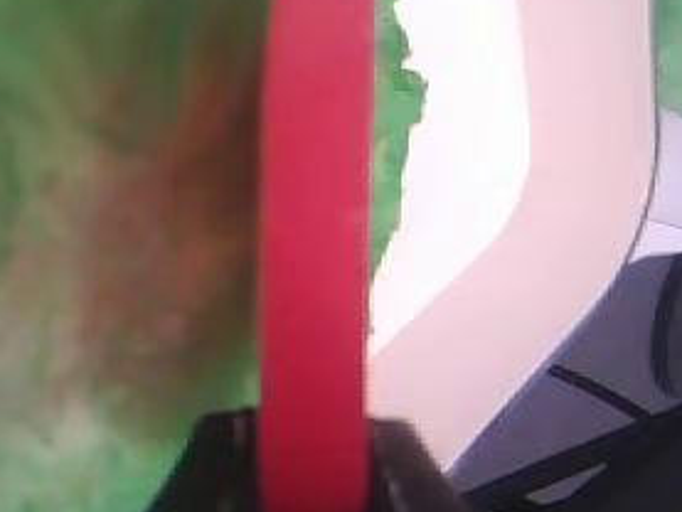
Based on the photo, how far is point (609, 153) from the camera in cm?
25.3

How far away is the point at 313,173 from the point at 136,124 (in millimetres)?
56

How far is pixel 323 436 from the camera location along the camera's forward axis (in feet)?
0.31

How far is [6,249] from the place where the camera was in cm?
13.2

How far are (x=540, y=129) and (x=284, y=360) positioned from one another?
0.17 meters

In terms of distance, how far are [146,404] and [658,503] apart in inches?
14.25

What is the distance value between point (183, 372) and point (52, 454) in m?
0.02

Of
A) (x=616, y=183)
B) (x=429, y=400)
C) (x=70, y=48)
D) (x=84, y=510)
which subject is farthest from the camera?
(x=616, y=183)

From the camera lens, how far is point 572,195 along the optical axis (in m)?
0.26

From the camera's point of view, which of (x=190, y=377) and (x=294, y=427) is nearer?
(x=294, y=427)

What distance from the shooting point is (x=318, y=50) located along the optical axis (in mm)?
91

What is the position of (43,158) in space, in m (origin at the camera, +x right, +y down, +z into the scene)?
(-0.033, -0.011, 0.132)

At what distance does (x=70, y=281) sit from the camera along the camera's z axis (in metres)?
0.14

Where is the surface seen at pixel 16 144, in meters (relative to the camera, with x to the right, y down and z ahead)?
(-0.035, -0.012, 0.129)

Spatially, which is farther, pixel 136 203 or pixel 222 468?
pixel 136 203

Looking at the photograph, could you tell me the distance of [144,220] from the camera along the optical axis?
146mm

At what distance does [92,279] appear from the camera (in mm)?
143

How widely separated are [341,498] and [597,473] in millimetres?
426

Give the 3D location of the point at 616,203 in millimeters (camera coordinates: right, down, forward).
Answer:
(58, -11, 255)

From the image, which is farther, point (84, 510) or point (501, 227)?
point (501, 227)

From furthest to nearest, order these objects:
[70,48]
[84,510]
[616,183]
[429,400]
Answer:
[616,183] > [429,400] > [84,510] > [70,48]

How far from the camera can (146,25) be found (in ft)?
0.45
